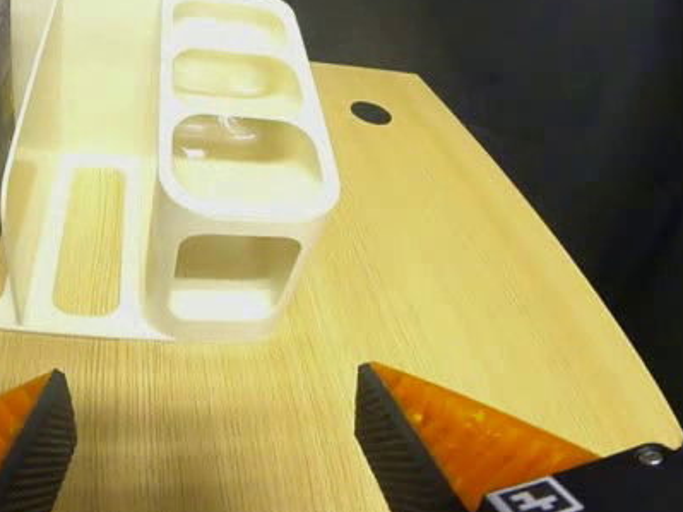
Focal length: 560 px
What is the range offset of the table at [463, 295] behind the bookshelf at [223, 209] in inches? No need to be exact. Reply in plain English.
Something like 7 in.
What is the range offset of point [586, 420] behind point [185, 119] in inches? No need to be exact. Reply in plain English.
Something like 4 in.
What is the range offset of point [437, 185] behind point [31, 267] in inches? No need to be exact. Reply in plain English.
Something like 9 in.
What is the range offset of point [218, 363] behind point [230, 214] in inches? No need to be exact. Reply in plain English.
Something like 3 in.
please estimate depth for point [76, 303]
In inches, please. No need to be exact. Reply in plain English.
It's about 13 in away.
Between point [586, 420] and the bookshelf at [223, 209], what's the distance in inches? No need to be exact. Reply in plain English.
Roughly 13 in in a straight line.
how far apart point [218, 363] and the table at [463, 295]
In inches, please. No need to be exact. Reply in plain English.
Close to 8 in.
